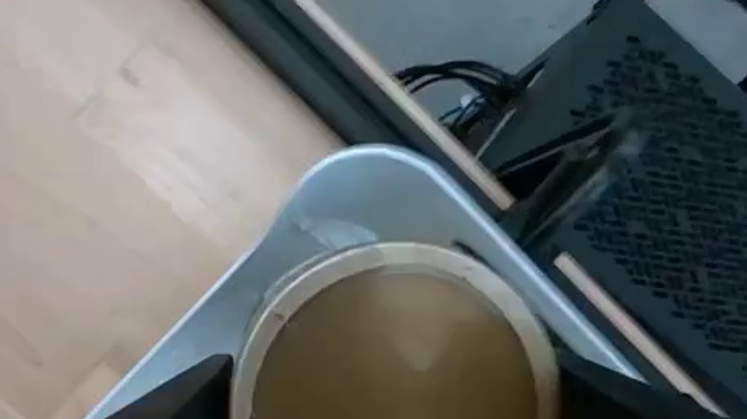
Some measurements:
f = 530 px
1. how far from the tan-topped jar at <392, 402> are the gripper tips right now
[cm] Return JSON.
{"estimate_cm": 1.6}
